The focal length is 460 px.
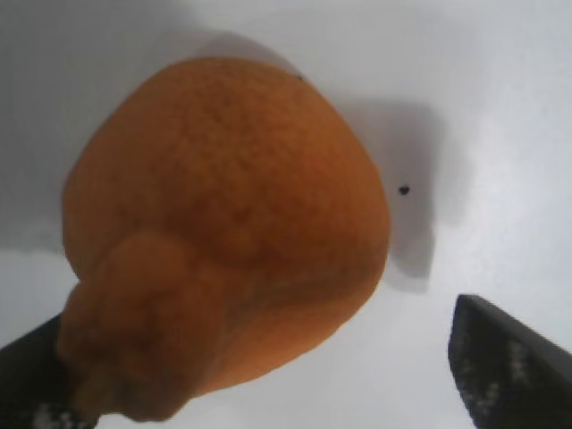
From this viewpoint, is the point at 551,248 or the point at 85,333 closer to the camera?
the point at 85,333

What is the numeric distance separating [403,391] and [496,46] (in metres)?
0.115

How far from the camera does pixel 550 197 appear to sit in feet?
0.442

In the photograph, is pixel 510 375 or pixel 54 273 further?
pixel 54 273

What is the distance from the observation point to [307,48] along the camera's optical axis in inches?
4.94

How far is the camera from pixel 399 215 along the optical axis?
0.461 feet

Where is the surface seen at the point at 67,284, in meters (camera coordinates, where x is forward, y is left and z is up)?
(0.155, 0.074, -0.027)

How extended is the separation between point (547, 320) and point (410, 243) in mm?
52

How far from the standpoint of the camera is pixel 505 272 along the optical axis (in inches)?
5.66

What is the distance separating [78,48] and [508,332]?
13.0 cm

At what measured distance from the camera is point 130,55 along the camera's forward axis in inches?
5.08

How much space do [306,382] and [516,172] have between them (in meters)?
0.098

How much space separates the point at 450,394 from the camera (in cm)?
16.1

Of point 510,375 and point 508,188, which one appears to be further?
point 508,188

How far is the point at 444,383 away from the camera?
0.522 feet

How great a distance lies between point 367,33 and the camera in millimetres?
123

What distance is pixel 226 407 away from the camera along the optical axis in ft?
0.554

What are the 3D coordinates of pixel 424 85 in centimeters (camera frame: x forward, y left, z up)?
(12.6, -3.7, 3.3)

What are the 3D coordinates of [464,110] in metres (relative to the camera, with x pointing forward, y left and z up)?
(0.128, -0.049, 0.026)

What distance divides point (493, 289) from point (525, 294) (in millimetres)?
10

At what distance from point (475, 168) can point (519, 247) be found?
2.9cm
